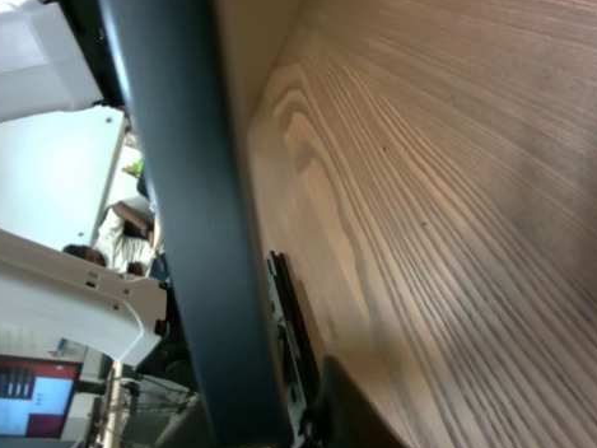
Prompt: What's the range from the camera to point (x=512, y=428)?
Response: Close to 230 mm.

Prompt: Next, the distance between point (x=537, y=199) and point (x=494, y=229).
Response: Best guess: 32 mm.

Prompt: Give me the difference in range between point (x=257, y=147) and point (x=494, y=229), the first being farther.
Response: By about 458 mm.

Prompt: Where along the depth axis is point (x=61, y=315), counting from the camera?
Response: About 305 mm from the camera.

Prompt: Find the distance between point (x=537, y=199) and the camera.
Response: Roughly 249 mm from the viewpoint.

